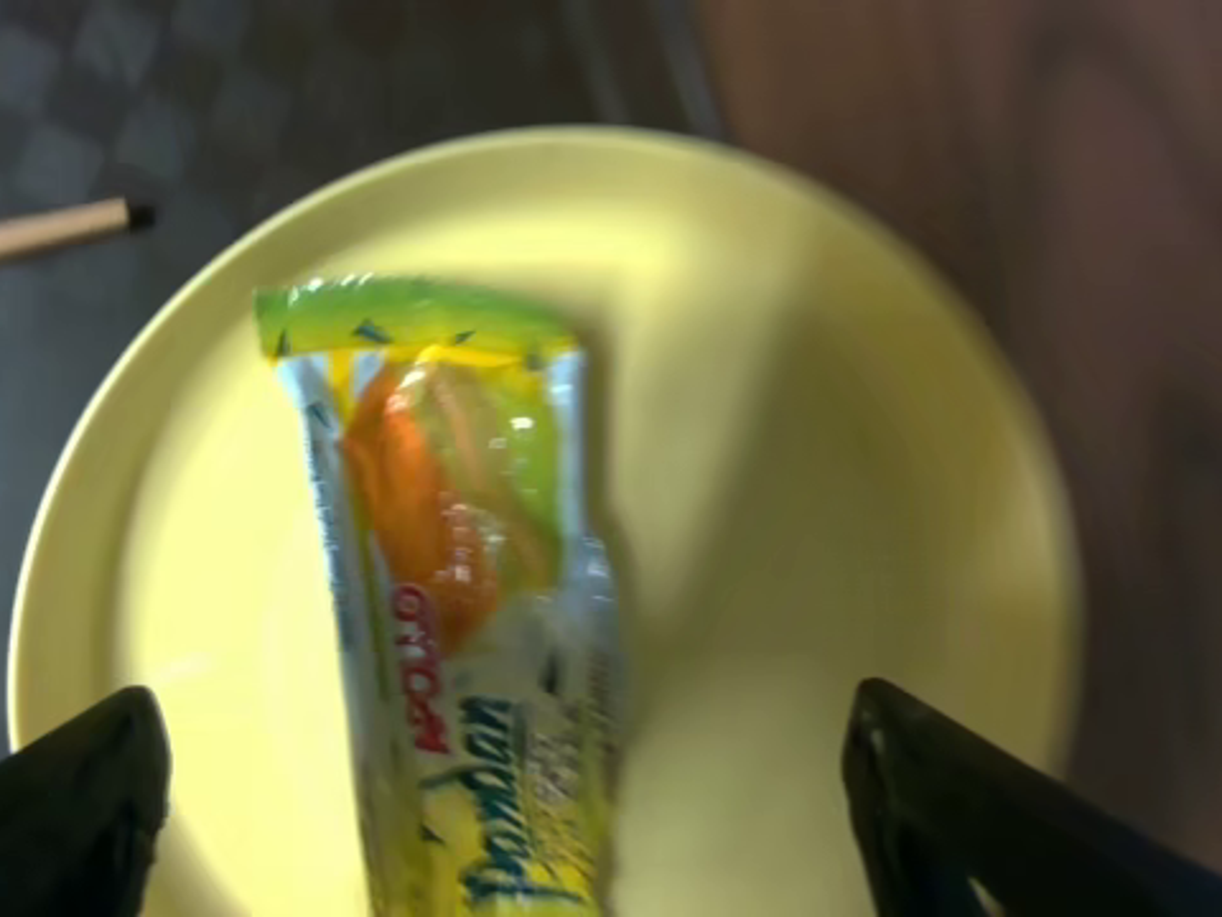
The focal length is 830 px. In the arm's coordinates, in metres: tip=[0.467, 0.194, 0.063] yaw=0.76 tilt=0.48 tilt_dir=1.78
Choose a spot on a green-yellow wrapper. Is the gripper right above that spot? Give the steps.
Green-yellow wrapper: pixel (449, 561)
Going straight down, the gripper lands at: (404, 637)
Gap right in the image ≈ 0.008 m
Gap up in the image ≈ 0.014 m
Image right, in the arm's axes = (cos(yaw), sin(yaw)) = (cos(0.76), sin(0.76)) = (0.725, 0.689)
Image up, in the arm's axes = (-sin(yaw), cos(yaw)) = (-0.689, 0.725)
Move = gap right × image right + gap up × image up = 0.008 × (0.725, 0.689) + 0.014 × (-0.689, 0.725) = (-0.004, 0.016) m
New position = tip + move = (0.467, 0.194) + (-0.004, 0.016) = (0.463, 0.210) m
Length of the move = √((-0.004)² + 0.016²) = 0.016 m
Lined up (within 0.02 m)? 0.016 < 0.02, so yes
